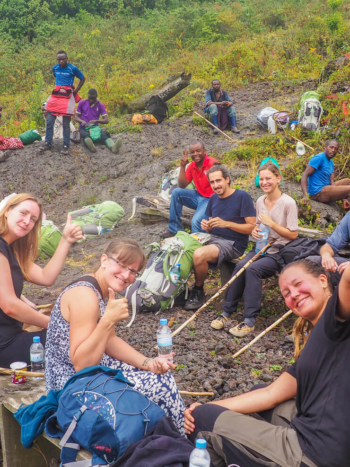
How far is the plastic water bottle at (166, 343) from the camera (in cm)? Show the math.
Opposite edges: (164, 318), (165, 359)
True span: about 27.8 cm
Span in pixels = sqrt((165 - 164)^2 + (359 - 318)^2) = 41 px
Focal length: about 480 px
Distance from the camera = focal length * true span / span in pixels = 480 * 27.8 / 41 = 325.5 cm
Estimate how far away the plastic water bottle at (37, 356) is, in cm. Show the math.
Opposite edges: (36, 335), (36, 372)
True span: about 25.1 cm
Span in pixels = 372 - 335 = 37 px
Distance from the camera = focal length * true span / span in pixels = 480 * 25.1 / 37 = 325.6 cm
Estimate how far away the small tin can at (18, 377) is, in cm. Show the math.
Opposite edges: (18, 361), (18, 384)
True span: about 14.9 cm
Span in pixels = 384 - 361 = 23 px
Distance from the camera = focal length * true span / span in pixels = 480 * 14.9 / 23 = 311.0 cm
